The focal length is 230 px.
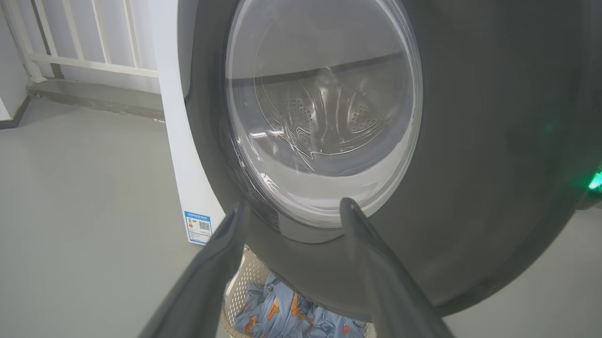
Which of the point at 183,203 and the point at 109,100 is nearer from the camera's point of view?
the point at 183,203

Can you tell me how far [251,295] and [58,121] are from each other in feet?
4.61

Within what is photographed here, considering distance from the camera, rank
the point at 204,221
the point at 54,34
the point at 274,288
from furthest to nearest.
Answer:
the point at 54,34, the point at 204,221, the point at 274,288

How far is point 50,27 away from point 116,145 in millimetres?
632

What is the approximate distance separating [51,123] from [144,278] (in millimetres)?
1169

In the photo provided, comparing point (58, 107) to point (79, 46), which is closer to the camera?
point (79, 46)

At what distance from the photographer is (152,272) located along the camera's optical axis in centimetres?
56.4

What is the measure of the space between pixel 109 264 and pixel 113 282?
58 millimetres

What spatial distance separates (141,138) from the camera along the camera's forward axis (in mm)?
1088

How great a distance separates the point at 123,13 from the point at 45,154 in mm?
662

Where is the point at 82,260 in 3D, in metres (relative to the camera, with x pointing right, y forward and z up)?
(-0.546, 0.563, -0.230)

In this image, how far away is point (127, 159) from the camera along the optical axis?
3.084ft

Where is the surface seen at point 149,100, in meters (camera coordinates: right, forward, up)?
(-0.739, 1.111, 0.335)

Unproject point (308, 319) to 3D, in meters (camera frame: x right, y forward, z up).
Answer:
(0.014, 0.461, -0.295)

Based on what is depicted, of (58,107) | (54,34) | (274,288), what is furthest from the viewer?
(58,107)

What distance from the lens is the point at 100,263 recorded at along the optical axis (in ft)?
1.84

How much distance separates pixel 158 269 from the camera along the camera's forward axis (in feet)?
1.88

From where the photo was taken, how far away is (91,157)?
0.92 metres

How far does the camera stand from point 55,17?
934mm

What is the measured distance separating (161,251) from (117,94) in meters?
0.96

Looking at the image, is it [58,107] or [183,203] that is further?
[58,107]

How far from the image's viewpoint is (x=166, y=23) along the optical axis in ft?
1.17

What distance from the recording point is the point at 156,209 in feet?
2.42
